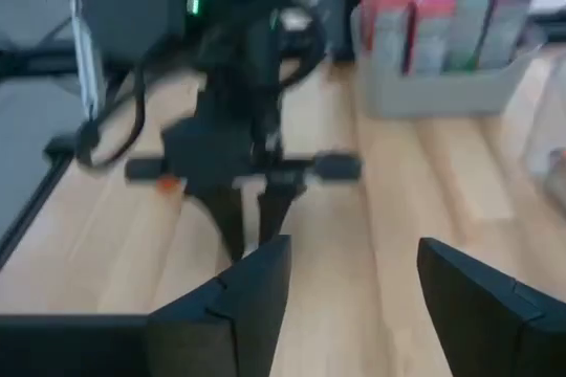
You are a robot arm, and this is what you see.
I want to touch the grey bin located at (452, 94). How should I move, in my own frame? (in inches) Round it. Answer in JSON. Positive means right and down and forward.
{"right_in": 5, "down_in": -1, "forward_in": 12}
